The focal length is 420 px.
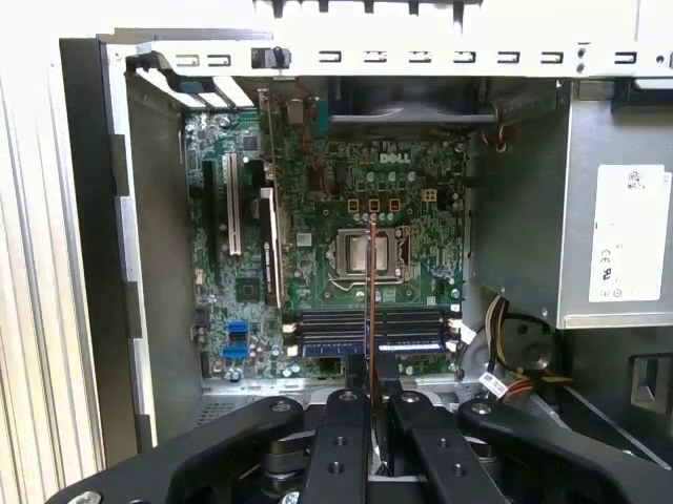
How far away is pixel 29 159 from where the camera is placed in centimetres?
36.6

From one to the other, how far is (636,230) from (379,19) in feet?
0.872

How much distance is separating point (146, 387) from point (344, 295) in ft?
0.631

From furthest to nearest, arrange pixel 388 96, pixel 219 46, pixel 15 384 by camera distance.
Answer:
pixel 15 384 > pixel 388 96 > pixel 219 46

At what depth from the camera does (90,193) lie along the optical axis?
211 millimetres

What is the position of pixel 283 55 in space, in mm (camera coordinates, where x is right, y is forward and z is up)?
(-26, 201, 98)

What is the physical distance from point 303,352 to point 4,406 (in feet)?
0.986

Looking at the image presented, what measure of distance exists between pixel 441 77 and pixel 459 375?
0.284m

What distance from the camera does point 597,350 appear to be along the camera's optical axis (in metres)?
0.350

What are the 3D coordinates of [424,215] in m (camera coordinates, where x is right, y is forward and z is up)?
(0.078, 0.374, 0.037)

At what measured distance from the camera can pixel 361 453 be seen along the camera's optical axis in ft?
0.274

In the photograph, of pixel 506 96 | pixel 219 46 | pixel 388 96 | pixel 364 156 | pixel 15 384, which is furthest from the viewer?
pixel 15 384

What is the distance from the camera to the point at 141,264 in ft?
0.740

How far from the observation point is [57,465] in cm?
40.9

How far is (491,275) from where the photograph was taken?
13.41 inches

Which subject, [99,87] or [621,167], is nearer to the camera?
[99,87]

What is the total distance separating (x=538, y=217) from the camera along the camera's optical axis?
0.860ft

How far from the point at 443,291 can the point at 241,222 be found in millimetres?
192

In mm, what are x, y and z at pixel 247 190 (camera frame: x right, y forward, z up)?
(-77, 359, 57)

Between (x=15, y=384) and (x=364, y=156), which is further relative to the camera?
(x=15, y=384)

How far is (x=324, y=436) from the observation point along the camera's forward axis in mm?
90

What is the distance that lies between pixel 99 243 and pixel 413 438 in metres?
0.194
